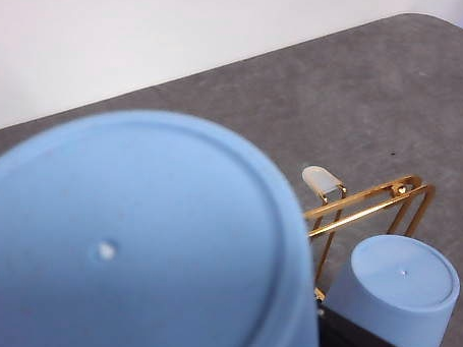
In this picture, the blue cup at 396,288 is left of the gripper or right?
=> right
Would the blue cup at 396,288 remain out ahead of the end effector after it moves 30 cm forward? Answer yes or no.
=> no
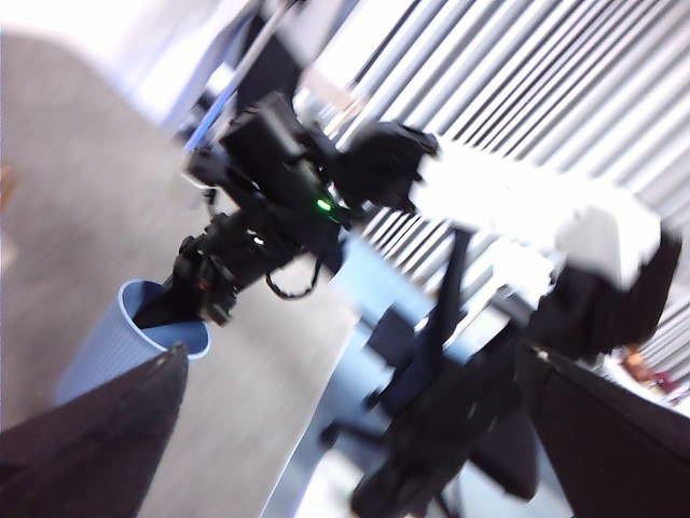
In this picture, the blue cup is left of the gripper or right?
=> left
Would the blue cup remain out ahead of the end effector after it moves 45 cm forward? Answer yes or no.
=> no
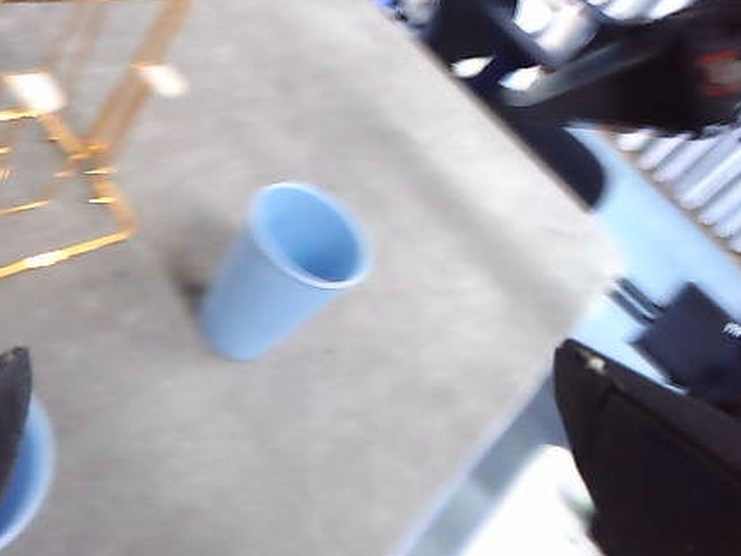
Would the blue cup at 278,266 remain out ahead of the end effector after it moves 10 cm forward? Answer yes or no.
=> yes
